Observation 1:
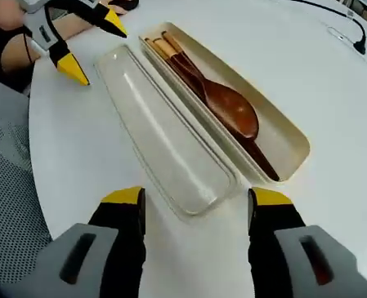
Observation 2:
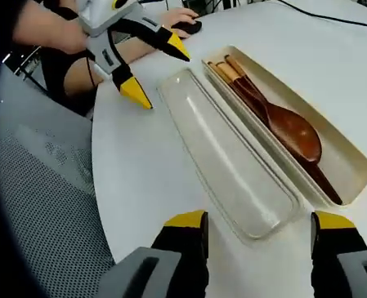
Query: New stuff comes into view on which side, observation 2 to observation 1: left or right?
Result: right
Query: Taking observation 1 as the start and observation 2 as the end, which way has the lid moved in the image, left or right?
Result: right
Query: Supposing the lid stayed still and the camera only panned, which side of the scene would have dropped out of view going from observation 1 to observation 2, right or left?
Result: right
